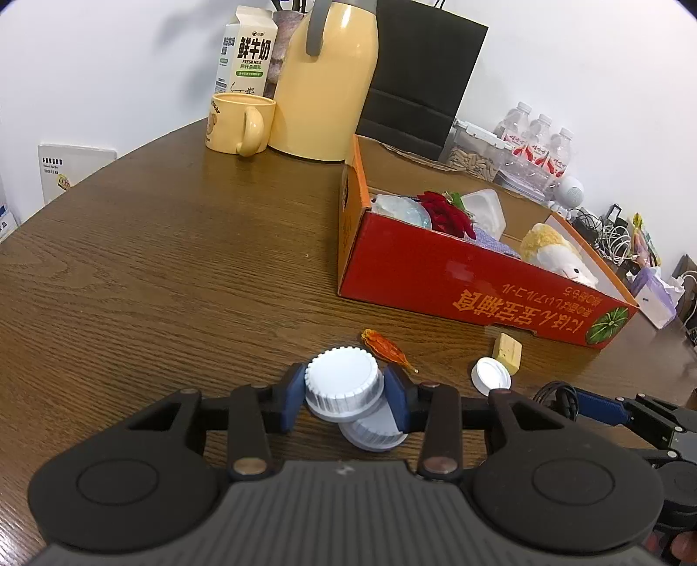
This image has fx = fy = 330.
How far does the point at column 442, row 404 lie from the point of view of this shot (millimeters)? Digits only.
90
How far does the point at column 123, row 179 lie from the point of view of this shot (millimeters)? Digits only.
288
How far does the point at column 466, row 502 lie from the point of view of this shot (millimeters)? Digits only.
48
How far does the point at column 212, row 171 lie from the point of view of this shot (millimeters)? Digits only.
348
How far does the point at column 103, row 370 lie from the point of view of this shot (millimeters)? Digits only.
137
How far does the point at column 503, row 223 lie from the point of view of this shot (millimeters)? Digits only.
384
